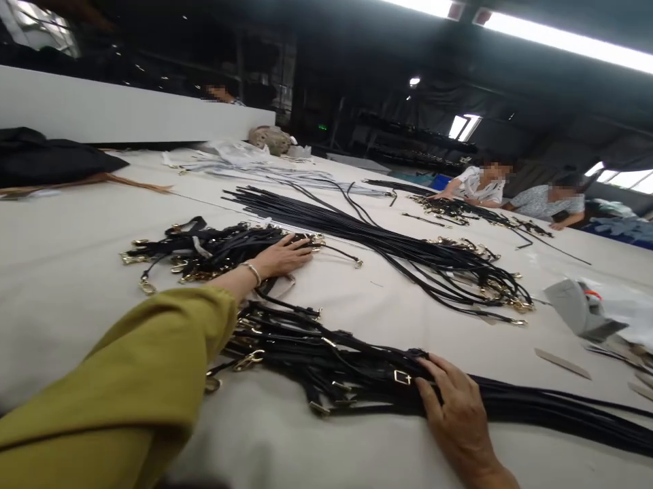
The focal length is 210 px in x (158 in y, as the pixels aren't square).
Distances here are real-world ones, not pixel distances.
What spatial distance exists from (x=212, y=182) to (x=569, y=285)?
1.346m

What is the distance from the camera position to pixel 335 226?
739 mm

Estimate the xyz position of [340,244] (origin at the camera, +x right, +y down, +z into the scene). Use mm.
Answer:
(46, 1, 648)

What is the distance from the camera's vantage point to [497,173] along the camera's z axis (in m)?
1.297

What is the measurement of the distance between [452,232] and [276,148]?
1.397 meters

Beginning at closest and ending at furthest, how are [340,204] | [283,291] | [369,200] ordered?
[283,291] → [340,204] → [369,200]

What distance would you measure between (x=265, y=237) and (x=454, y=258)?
588 mm

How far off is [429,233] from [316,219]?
47.8 centimetres

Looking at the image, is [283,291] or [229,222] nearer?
[283,291]

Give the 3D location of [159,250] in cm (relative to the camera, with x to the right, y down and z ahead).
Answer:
(-35.6, 1.5, 52.0)

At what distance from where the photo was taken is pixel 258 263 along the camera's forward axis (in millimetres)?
451

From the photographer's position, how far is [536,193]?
58.74 inches

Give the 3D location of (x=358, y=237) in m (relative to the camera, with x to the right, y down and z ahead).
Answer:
(0.108, -0.032, 0.692)

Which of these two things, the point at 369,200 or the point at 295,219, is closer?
the point at 295,219

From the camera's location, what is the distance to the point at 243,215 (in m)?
0.731

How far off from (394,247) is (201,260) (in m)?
0.515

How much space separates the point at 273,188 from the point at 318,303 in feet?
2.461

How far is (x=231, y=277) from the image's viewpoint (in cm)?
37.6

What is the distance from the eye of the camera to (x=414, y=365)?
351 millimetres

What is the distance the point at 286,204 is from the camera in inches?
33.31

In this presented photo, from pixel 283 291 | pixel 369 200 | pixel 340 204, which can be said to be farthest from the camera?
pixel 369 200

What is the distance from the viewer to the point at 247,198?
0.838 m
